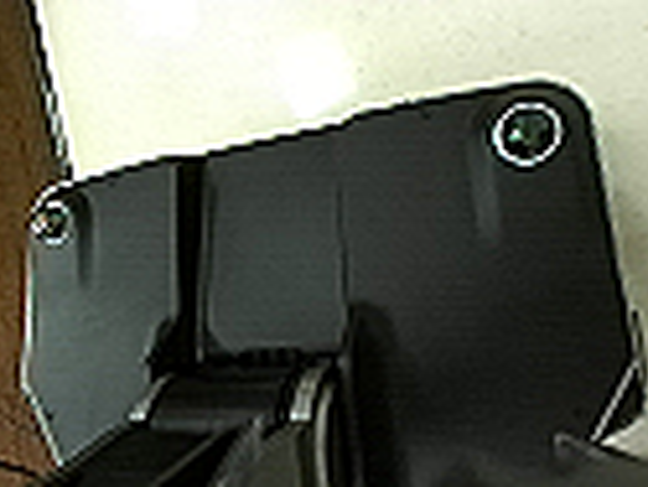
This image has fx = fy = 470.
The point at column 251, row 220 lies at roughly nineteen inches from the camera.
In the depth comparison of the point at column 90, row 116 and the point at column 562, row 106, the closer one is the point at column 562, row 106.
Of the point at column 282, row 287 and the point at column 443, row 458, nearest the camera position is the point at column 443, row 458.
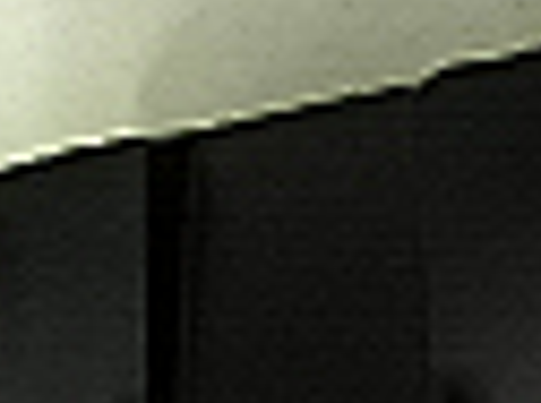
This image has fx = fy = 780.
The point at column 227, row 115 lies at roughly thirty-four inches from the camera.
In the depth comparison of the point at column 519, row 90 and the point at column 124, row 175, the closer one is the point at column 519, row 90.
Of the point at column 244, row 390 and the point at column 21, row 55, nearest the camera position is the point at column 244, row 390.
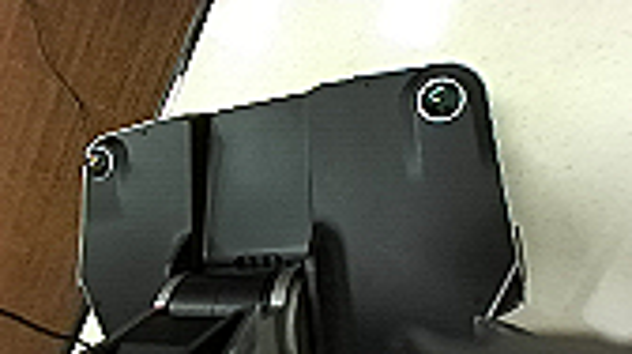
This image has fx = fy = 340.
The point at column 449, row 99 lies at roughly sixteen inches from the camera.
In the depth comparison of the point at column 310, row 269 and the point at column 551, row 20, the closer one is the point at column 310, row 269.
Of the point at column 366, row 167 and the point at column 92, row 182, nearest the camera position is the point at column 366, row 167.
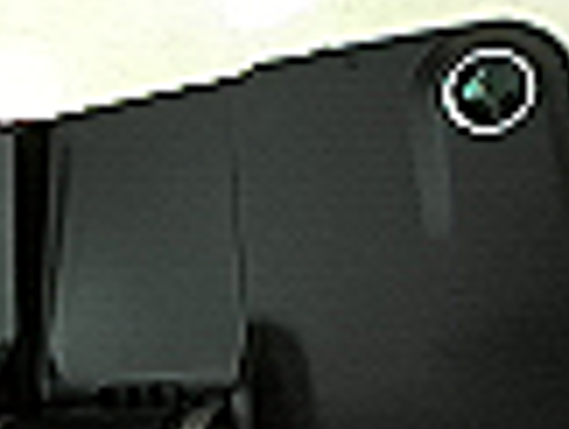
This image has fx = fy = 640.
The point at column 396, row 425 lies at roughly sixteen inches from the camera.
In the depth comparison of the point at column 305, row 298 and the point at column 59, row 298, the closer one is the point at column 305, row 298.
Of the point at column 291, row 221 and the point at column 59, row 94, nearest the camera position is the point at column 291, row 221.
